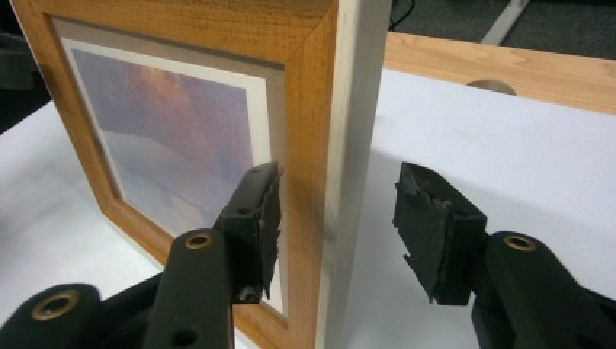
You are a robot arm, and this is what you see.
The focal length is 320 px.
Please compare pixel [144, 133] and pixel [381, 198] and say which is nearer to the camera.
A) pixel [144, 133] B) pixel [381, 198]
A) pixel [144, 133]
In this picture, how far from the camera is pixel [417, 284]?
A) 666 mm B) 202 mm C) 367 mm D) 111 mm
B) 202 mm
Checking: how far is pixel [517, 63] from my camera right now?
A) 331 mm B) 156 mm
A) 331 mm
